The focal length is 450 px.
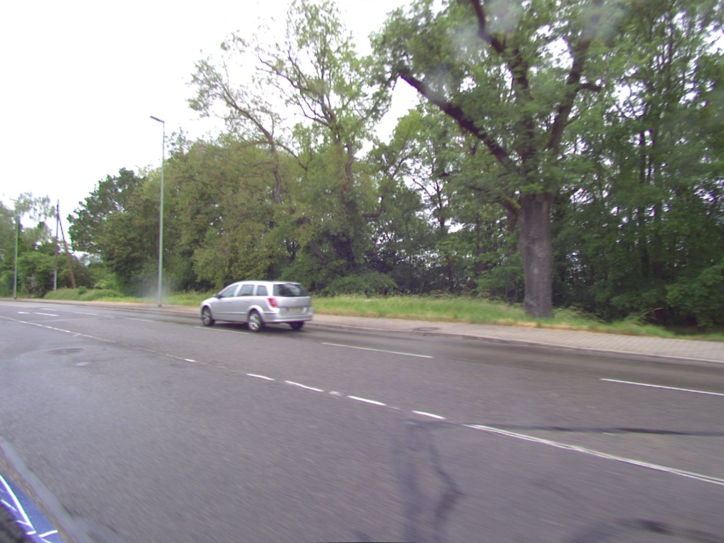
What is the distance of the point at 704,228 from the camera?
897 inches

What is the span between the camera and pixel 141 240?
44.1m

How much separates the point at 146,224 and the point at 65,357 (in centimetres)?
3861

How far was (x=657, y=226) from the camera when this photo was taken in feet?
76.3

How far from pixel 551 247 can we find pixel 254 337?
10.7 meters

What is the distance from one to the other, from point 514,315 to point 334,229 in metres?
15.3

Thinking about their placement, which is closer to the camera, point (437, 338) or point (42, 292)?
point (437, 338)

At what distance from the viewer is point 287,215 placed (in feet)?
94.4

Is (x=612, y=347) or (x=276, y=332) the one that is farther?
(x=276, y=332)

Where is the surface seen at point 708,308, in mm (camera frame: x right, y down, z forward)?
(17257, 1784, 22188)

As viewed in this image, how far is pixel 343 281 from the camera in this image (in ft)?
102

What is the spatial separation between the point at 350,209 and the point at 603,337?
21389 millimetres

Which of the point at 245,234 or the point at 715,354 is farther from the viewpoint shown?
the point at 245,234

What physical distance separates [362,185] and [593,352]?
2449 cm

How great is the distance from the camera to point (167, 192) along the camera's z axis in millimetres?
29054

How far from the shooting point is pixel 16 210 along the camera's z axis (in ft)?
187

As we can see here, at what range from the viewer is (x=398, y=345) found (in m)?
10.7

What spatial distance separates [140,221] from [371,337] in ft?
126

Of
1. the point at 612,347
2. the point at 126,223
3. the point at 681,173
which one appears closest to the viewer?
the point at 612,347

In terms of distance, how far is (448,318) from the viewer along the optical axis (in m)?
14.8

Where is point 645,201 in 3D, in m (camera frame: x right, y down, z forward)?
(14.96, -3.58, 23.51)

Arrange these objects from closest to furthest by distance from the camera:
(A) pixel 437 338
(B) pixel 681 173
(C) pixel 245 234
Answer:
(A) pixel 437 338, (B) pixel 681 173, (C) pixel 245 234

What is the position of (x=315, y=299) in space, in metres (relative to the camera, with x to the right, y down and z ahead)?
(-1.32, 0.77, 12.90)
